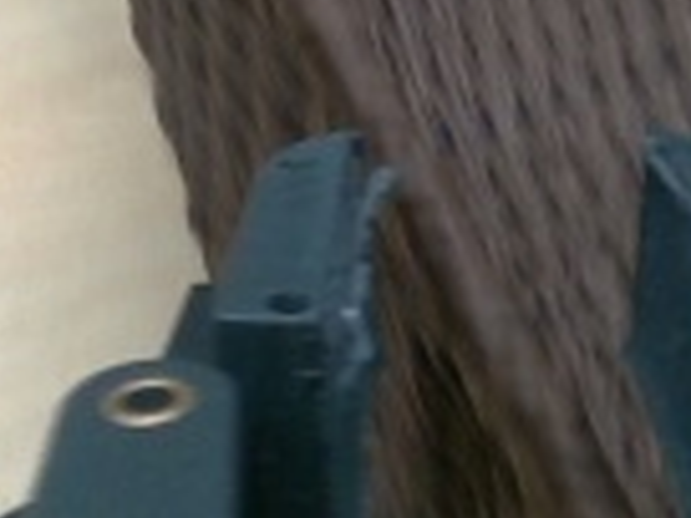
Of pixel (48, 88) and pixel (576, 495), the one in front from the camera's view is pixel (576, 495).
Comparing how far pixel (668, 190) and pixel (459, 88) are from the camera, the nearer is pixel (668, 190).
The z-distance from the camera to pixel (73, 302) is 25.1cm.
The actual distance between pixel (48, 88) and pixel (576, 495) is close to 23.5cm.
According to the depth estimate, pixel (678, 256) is 9.4cm from the camera.
